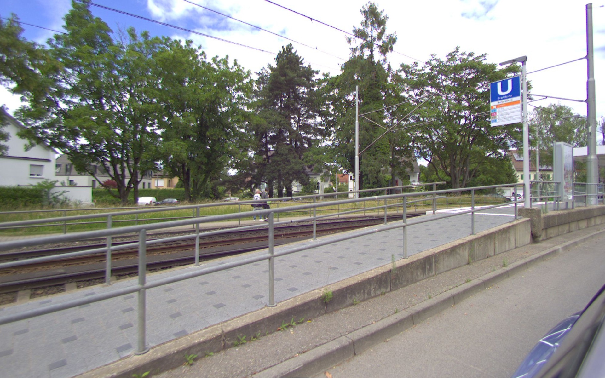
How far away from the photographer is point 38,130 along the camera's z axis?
62.3 ft

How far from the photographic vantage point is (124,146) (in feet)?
68.3

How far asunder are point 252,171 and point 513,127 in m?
28.2

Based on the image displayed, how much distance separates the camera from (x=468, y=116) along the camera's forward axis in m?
31.6

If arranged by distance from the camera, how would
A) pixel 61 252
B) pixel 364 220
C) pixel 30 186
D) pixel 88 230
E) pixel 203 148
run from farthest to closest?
pixel 30 186 > pixel 203 148 > pixel 364 220 > pixel 88 230 > pixel 61 252

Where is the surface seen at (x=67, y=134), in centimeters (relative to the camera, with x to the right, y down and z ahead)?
(-1436, -305, 1942)

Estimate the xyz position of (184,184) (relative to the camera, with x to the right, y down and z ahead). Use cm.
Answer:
(-1035, -4, 2848)

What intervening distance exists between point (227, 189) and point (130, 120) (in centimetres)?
1750

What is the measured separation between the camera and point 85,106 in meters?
18.9

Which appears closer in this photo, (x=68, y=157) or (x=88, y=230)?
(x=88, y=230)

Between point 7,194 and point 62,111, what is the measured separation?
15782 millimetres

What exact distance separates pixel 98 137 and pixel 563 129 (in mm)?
55634

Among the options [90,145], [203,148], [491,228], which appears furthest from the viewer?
[203,148]

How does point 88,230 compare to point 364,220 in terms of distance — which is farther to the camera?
point 364,220

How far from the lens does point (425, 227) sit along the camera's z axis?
6772mm

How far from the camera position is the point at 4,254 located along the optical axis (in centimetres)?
781

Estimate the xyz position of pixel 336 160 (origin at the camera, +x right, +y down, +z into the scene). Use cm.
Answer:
(413, -262, 3446)

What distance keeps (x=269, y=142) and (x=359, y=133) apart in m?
11.1

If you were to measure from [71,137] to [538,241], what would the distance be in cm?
2506

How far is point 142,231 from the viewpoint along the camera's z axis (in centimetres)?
1136

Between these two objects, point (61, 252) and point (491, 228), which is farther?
point (61, 252)

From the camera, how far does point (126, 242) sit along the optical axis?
9524mm

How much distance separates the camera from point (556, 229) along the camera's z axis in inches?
352
